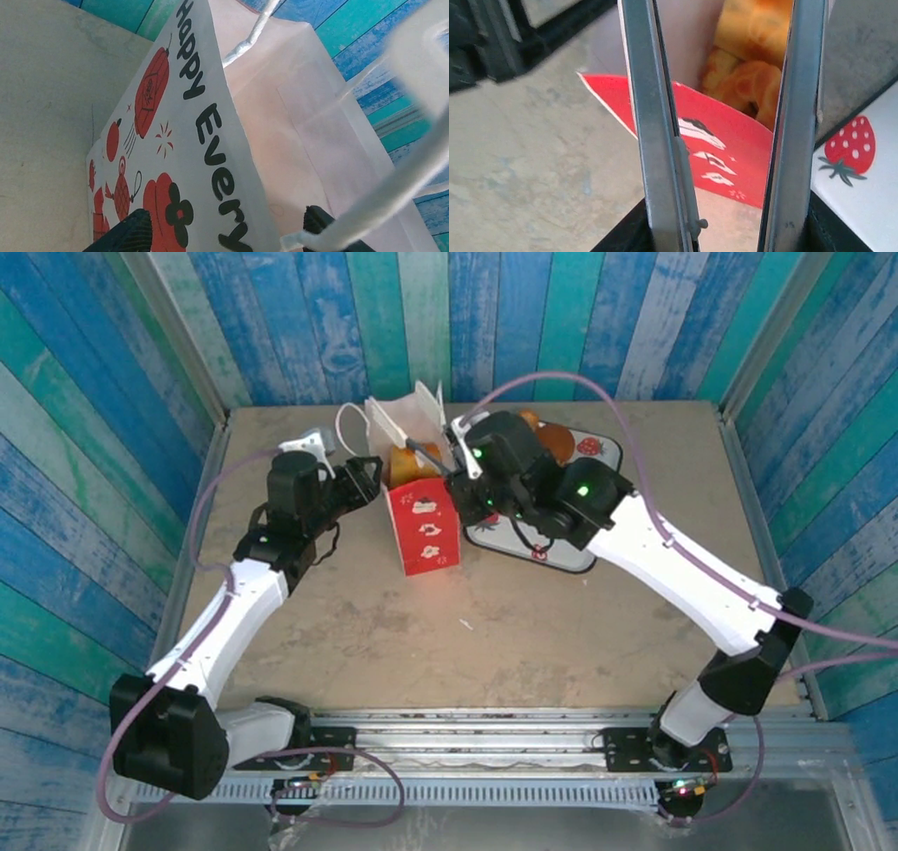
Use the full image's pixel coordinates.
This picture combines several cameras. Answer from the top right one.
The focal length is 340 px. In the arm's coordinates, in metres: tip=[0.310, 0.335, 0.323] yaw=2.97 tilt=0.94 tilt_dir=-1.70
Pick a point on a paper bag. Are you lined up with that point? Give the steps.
Paper bag: pixel (716, 136)
Going straight down, the gripper lands at: (749, 244)
Error right in the image ~ -0.016 m
Error up in the image ~ 0.056 m
Image right, in the arm's axes = (cos(yaw), sin(yaw)) = (cos(2.97), sin(2.97)) = (-0.985, 0.171)
Image up, in the arm's axes = (-sin(yaw), cos(yaw)) = (-0.171, -0.985)
Move = error right * image right + error up * image up = -0.016 * (-0.985, 0.171) + 0.056 * (-0.171, -0.985) = (0.006, -0.058) m
Target = tip + move = (0.310, 0.335) + (0.006, -0.058) = (0.316, 0.277) m
Length of the move = sqrt(0.006**2 + (-0.058)**2) = 0.058 m
Lined up (within 0.02 m)? 0.058 >= 0.02, so no
